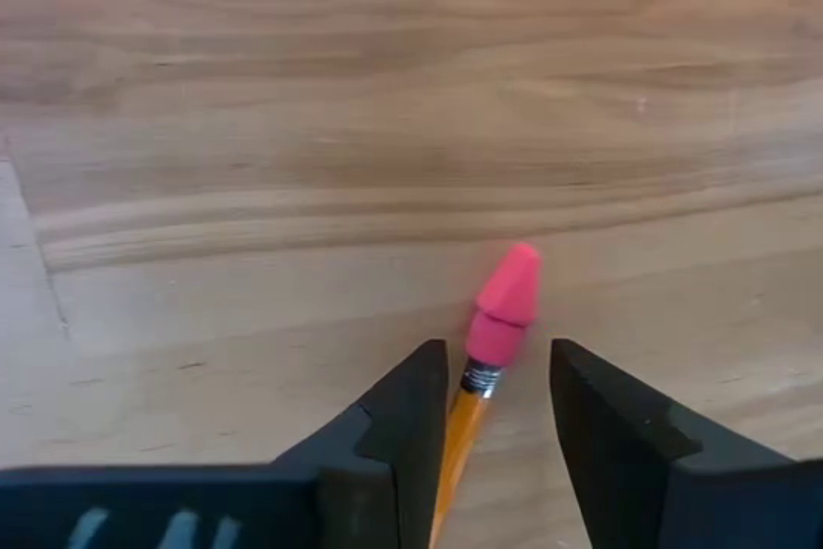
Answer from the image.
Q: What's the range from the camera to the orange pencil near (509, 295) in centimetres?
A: About 10.7 centimeters.
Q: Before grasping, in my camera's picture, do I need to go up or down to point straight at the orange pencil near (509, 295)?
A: Up.
